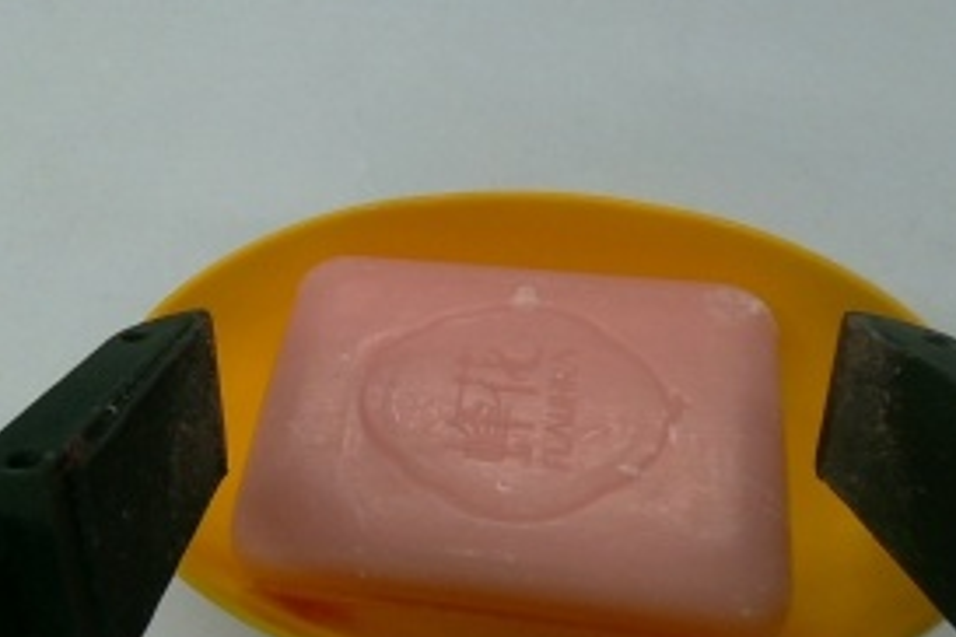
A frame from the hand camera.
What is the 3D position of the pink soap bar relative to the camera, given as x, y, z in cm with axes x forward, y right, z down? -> [10.5, 0.8, 1.8]
